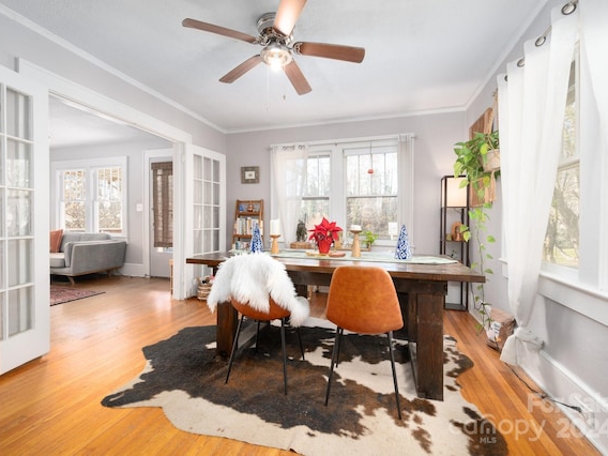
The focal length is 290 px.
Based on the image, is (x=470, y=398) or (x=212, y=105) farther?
(x=212, y=105)

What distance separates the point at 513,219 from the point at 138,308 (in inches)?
155

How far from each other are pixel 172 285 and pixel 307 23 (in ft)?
12.0

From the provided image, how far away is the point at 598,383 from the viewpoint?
1463mm

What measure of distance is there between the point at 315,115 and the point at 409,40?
188 cm

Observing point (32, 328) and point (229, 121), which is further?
point (229, 121)

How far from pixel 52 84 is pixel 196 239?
237 centimetres

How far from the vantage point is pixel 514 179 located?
2107mm

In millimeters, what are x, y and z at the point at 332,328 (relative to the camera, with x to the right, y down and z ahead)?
(290, 1039, 3035)

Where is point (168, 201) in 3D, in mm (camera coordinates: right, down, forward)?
(-2496, -480, 5293)

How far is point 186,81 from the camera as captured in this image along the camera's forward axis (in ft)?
10.5

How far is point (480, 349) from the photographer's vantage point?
2.54m

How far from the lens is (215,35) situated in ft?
7.79

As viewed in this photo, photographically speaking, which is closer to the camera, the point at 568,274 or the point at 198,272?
the point at 568,274

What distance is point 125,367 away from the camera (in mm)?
2114

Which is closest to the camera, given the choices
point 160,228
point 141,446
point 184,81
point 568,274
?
point 141,446

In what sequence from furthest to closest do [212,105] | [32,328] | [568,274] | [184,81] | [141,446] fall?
[212,105], [184,81], [32,328], [568,274], [141,446]

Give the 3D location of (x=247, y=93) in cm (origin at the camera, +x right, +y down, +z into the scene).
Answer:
(-69, -163, 352)

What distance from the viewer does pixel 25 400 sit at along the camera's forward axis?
1.70 m

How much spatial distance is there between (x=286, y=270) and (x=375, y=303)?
612mm

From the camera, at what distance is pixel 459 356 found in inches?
94.0

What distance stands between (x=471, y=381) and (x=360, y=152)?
323cm

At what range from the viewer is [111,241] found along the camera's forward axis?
5276 mm
